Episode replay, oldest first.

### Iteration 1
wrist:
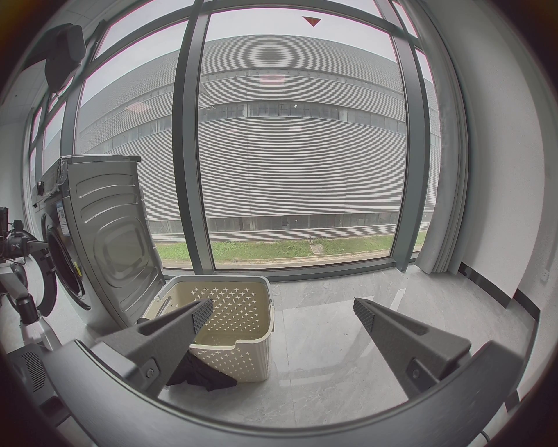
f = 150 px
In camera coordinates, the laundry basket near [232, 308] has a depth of 547 mm.
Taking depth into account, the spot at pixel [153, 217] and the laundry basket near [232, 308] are 784 mm apart.
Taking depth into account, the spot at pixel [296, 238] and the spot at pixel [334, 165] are 504 mm apart.

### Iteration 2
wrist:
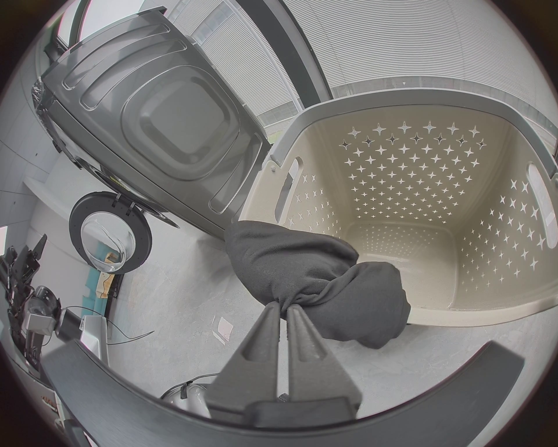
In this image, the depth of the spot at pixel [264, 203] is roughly 172 mm.
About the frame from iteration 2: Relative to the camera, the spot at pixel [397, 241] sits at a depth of 345 mm.
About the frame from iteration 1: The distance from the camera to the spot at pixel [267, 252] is 972 mm.

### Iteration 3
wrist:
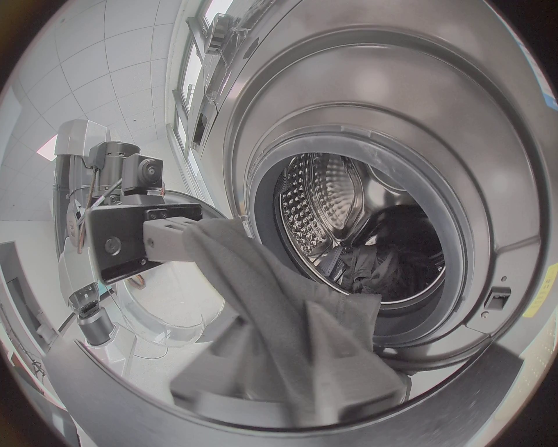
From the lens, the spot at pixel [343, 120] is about 93 mm away.
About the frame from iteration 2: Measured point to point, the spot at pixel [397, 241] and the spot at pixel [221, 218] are 478 mm apart.
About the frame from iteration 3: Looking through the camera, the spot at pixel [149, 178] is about 101 mm away.

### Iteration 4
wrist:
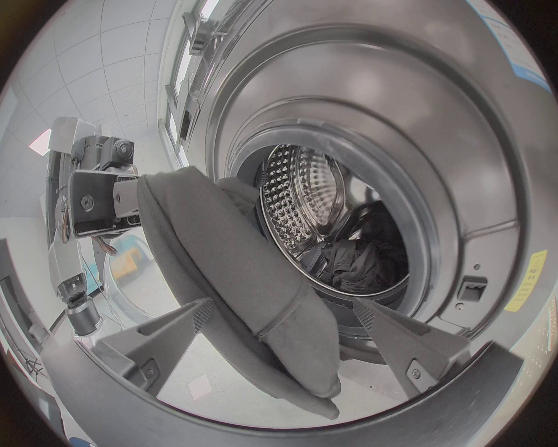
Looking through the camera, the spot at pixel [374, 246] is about 263 mm away.
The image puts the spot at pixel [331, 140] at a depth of 95 mm.
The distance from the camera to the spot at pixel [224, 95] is 144 mm.

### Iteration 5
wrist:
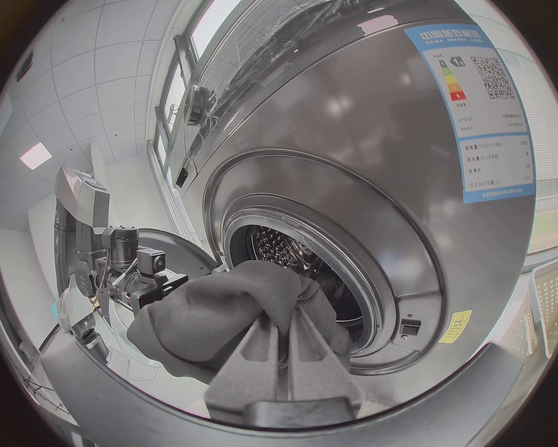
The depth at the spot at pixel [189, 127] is 205 mm.

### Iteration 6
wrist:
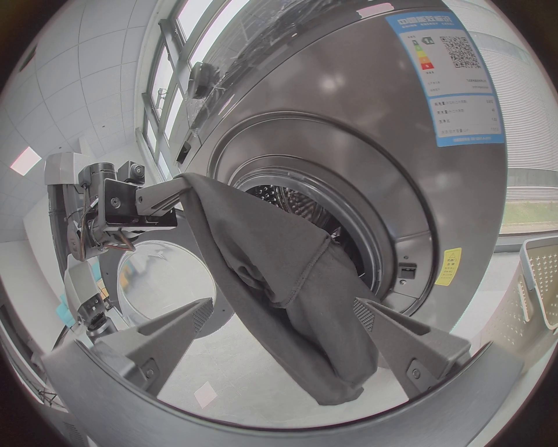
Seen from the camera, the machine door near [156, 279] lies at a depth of 326 mm.
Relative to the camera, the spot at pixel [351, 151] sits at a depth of 122 mm.
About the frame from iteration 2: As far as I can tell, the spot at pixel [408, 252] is 317 mm from the camera.
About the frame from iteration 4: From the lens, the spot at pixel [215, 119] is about 183 mm away.
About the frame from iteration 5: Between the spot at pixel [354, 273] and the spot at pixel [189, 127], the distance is 315 mm.
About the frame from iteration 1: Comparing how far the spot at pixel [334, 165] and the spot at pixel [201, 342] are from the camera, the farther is the spot at pixel [334, 165].
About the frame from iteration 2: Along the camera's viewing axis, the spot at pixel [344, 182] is 303 mm out.
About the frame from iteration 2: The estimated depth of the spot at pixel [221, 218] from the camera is 377 mm.
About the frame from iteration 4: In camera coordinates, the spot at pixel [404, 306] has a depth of 104 mm.
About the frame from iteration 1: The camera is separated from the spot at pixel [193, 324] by 73 mm.
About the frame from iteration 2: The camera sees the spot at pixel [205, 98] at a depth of 290 mm.
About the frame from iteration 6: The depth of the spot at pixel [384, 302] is 183 mm.
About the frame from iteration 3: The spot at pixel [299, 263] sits 345 mm from the camera.
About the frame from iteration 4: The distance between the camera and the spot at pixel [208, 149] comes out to 239 mm.
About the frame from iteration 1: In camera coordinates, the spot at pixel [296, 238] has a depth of 956 mm.
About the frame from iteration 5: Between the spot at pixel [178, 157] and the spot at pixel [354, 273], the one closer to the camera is the spot at pixel [354, 273].
